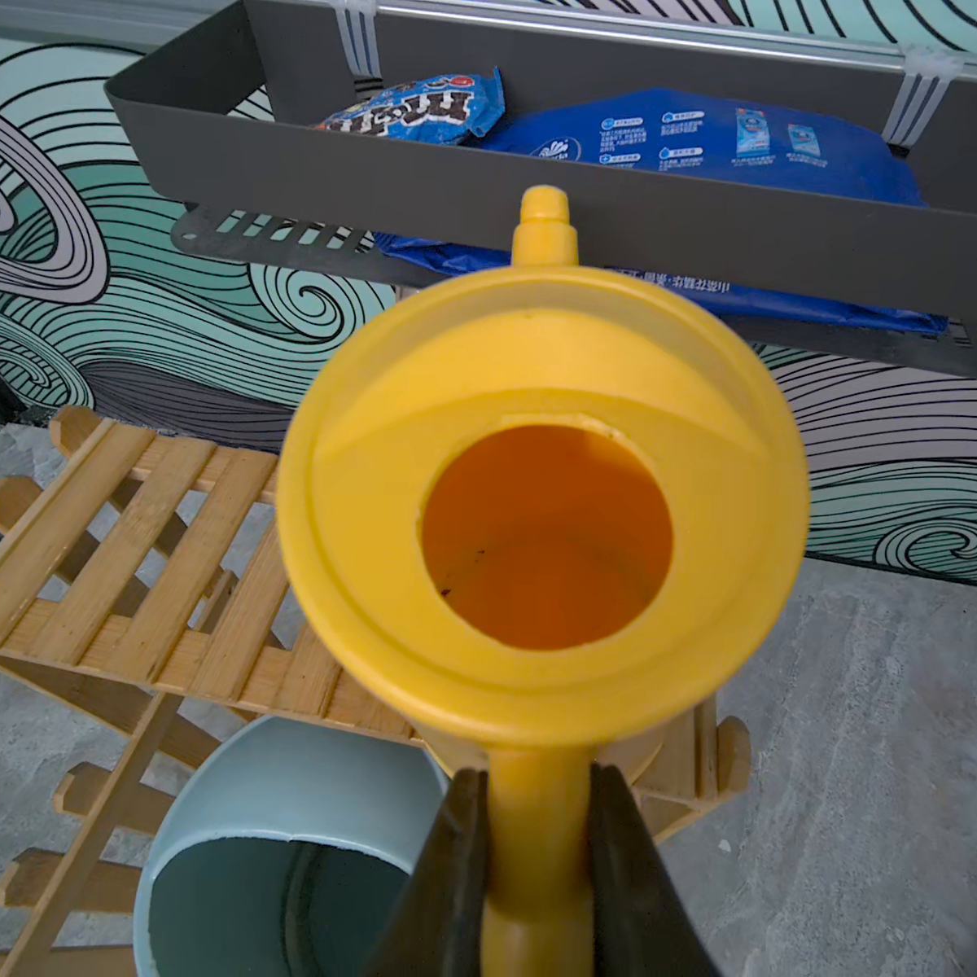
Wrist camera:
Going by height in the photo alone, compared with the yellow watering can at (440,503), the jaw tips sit lower.
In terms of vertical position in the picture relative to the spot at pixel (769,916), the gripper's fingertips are further up.
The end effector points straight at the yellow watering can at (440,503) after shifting 16 mm to the left and 41 mm up.
